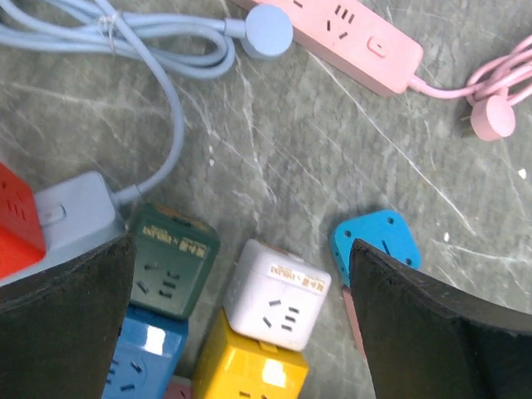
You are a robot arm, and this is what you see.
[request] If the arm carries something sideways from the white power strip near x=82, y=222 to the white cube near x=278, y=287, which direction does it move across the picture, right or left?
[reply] Right.
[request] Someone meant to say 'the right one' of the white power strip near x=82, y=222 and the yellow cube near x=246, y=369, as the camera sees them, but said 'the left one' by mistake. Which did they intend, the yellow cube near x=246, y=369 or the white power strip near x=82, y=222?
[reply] The yellow cube.
